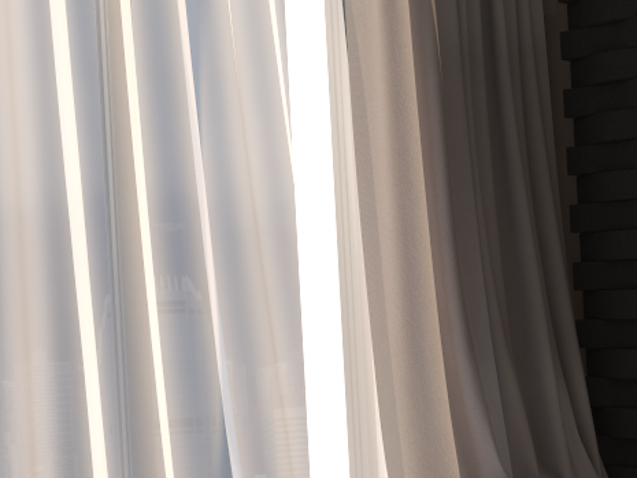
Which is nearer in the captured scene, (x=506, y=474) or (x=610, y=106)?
(x=506, y=474)

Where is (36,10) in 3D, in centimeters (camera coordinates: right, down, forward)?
(-59, -49, 274)

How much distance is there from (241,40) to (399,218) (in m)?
0.71

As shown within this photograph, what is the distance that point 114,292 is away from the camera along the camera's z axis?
2867 mm

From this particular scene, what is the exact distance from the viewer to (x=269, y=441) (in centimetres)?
318

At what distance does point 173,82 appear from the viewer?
3.00 m

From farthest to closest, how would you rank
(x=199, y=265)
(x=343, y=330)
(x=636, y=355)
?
(x=636, y=355)
(x=343, y=330)
(x=199, y=265)

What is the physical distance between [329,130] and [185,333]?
75cm

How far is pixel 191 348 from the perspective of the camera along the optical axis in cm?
301

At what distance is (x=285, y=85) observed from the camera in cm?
337

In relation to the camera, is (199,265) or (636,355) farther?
(636,355)

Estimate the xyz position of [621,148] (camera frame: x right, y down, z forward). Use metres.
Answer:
(1.01, -0.30, 3.94)

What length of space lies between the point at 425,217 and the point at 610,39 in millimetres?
981

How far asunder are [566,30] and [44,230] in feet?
6.81

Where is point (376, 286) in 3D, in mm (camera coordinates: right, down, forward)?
(167, 139, 3509)

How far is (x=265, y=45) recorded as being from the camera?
3.25 meters

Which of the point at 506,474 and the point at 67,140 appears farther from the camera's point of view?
the point at 506,474

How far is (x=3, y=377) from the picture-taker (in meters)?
2.64

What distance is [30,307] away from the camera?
8.91ft

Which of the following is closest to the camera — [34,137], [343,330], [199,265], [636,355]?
[34,137]

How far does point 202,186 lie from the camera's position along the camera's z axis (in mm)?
3016

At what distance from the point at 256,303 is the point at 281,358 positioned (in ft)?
0.64

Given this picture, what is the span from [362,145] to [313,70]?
0.87 feet
